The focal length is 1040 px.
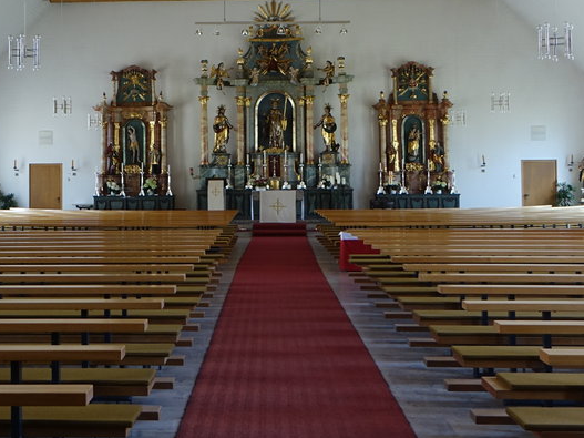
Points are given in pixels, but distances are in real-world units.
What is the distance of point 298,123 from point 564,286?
16.8 m

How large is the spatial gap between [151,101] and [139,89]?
1.31ft

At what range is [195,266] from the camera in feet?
27.4

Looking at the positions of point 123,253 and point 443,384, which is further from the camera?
point 123,253

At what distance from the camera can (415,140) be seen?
23028mm

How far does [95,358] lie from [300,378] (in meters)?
2.47

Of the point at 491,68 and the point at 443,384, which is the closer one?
the point at 443,384

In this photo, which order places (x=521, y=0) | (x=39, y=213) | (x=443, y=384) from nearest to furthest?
(x=443, y=384), (x=39, y=213), (x=521, y=0)

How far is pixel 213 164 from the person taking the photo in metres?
22.8

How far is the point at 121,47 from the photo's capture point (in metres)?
22.9

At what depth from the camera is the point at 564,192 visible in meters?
23.0

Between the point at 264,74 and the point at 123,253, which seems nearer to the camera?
the point at 123,253

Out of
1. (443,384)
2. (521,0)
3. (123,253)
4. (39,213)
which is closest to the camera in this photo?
(443,384)

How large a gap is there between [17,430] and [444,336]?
3.10 metres

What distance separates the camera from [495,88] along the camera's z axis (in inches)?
914

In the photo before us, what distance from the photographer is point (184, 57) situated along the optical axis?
75.8ft

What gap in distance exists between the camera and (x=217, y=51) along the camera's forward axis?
23263mm

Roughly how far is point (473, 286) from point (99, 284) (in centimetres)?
220

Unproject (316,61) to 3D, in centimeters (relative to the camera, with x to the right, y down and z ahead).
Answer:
(55, -357, 2343)

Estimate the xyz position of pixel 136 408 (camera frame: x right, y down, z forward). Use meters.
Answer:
(-0.56, 0.68, 3.76)

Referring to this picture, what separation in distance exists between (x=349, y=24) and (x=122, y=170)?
6.06m

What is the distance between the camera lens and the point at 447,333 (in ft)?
19.1

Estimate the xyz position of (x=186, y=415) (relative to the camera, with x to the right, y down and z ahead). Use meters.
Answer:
(-0.54, 1.00, 5.37)
